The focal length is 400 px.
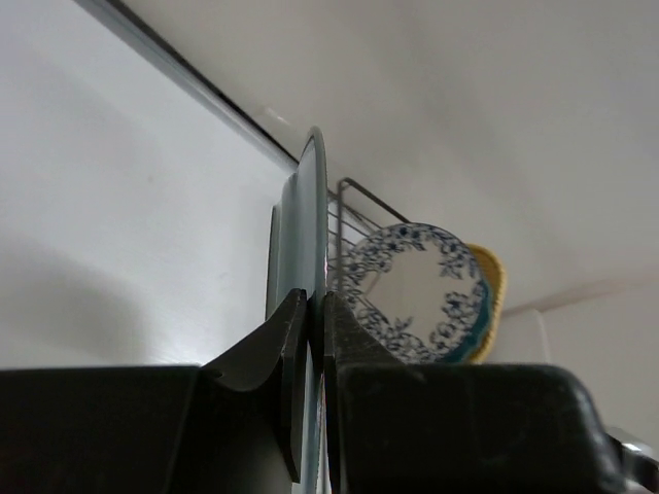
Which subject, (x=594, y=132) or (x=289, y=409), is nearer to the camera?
(x=289, y=409)

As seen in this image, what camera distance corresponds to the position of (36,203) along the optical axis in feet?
1.124

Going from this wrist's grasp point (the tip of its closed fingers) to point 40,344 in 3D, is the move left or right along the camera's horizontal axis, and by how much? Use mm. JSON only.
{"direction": "left", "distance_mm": 224}

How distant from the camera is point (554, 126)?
580 millimetres

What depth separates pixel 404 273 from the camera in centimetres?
57.3

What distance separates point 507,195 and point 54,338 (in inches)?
26.53

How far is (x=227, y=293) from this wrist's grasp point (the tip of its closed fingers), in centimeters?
34.1

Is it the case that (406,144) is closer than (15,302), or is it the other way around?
(15,302)

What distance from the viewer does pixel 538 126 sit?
58.2 centimetres

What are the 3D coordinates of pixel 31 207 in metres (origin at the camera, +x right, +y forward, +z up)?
(-0.256, 0.338, 0.039)

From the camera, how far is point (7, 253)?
315 mm

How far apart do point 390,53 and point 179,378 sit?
55.0 centimetres

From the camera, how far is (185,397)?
3.4 cm

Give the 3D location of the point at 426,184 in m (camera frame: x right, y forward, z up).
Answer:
(0.163, 0.696, 0.118)

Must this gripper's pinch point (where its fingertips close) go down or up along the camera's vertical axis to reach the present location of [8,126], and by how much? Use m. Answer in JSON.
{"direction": "up", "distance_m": 0.126}

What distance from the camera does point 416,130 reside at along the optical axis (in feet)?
1.979

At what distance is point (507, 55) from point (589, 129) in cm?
18.7

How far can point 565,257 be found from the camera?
0.841 metres

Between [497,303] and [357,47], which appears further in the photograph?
[497,303]

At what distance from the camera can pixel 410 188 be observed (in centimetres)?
70.5

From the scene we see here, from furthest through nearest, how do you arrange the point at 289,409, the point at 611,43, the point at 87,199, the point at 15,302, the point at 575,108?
the point at 575,108, the point at 611,43, the point at 87,199, the point at 15,302, the point at 289,409

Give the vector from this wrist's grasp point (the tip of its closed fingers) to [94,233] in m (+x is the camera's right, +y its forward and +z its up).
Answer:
(-0.216, 0.222, 0.034)

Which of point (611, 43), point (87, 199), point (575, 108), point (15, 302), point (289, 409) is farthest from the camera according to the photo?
point (575, 108)

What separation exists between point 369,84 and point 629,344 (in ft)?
2.535

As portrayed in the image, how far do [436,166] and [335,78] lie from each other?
223 mm

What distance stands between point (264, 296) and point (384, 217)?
340mm

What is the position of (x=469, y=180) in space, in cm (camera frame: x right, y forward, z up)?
(23.1, 68.0, 12.2)
